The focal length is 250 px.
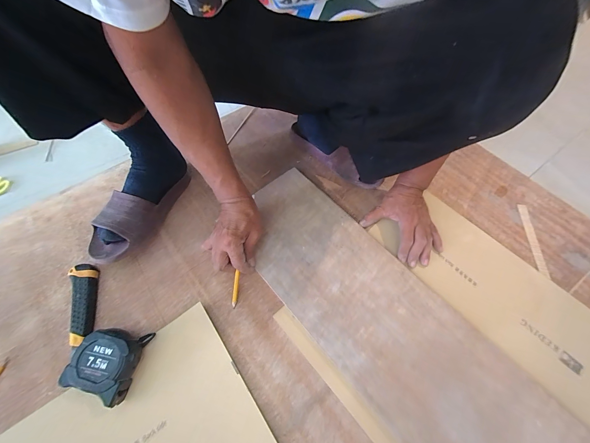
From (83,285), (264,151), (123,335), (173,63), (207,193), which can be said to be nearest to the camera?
(173,63)

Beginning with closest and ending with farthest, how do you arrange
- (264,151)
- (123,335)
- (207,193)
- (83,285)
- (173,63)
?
1. (173,63)
2. (123,335)
3. (83,285)
4. (207,193)
5. (264,151)

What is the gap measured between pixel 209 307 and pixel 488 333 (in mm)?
449

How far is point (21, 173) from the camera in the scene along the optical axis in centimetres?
57.0

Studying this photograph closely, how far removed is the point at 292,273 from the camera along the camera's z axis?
0.437 m

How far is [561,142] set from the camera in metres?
0.606

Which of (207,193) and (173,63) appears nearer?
(173,63)

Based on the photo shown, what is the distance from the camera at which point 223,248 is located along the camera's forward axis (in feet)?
1.313

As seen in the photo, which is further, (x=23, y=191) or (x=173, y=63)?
(x=23, y=191)

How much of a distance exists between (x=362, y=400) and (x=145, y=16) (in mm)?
499

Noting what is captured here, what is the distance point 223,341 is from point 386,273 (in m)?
0.290

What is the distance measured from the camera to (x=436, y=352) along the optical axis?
38.1 centimetres

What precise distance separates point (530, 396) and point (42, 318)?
0.742 metres

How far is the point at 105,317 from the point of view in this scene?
1.339 ft

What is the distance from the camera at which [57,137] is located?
30.2cm

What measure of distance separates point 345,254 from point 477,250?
0.253 m

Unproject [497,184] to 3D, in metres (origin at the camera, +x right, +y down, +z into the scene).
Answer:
(0.440, -0.081, 0.550)

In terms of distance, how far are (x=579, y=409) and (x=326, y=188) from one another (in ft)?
1.643

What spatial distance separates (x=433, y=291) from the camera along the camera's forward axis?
1.410ft

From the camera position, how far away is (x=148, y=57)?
260 mm

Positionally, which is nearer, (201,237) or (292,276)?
(292,276)

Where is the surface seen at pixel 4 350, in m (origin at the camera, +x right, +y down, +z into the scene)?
(-0.436, 0.194, 0.380)

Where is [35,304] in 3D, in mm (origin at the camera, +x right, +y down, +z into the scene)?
(-427, 137, 416)
